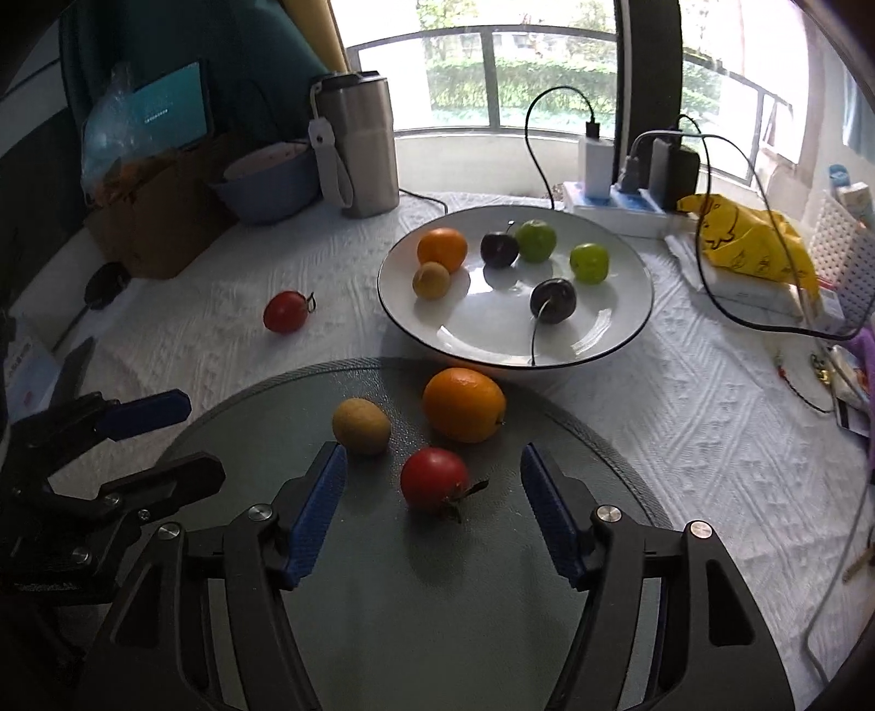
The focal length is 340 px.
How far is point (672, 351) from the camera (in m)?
0.174
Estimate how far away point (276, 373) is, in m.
0.206
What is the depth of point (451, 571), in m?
0.117
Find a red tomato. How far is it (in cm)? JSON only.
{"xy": [435, 478], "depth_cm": 12.1}
